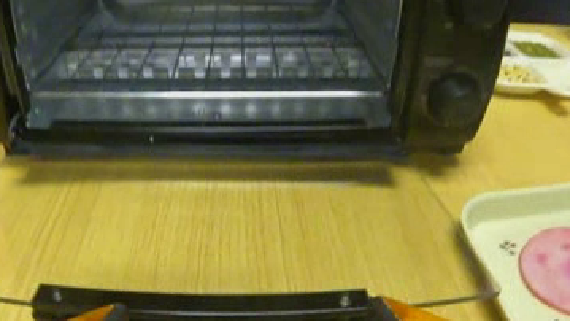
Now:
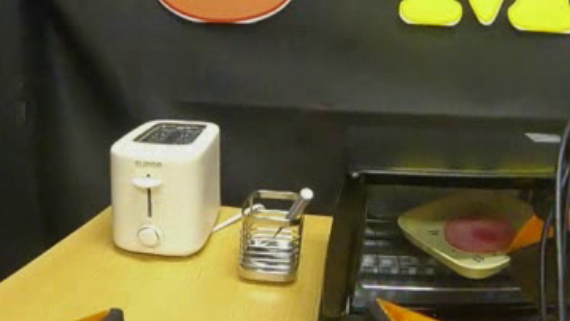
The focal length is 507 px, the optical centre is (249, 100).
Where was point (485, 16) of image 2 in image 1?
out of view
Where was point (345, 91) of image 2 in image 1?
out of view
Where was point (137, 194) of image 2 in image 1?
out of view
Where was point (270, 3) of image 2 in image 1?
out of view
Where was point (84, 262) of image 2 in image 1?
out of view
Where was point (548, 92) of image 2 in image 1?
out of view
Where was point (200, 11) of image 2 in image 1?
out of view
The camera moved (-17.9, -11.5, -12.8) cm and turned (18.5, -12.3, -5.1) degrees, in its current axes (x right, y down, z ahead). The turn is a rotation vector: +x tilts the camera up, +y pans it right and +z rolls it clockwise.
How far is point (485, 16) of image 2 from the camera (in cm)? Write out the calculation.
Same point in image 1: out of view, so can't triangulate
Estimated depth ≈ 77.7 cm
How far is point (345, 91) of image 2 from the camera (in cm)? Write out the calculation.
Same point in image 1: out of view, so can't triangulate
Estimated depth ≈ 81.4 cm
